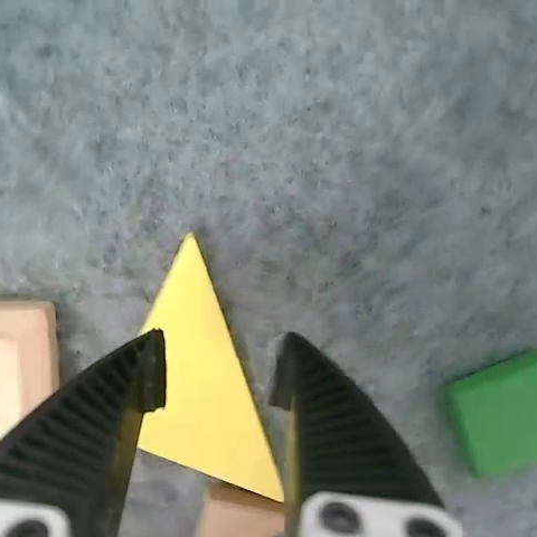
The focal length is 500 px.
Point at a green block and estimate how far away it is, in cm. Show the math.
Position in the image: (507, 407)
Endpoints: (492, 364), (531, 463)
Apparent size = √((531 − 492)² + (463 − 364)²) = 106 px
Real size ≈ 3.7 cm
Depth = focal length × real size / apparent size = 500 × 3.7 / 106 = 17.5 cm
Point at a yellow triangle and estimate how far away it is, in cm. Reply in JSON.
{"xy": [199, 369], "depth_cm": 16.6}
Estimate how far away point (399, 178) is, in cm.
15.6
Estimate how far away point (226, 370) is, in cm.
16.6
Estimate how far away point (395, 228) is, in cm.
16.0
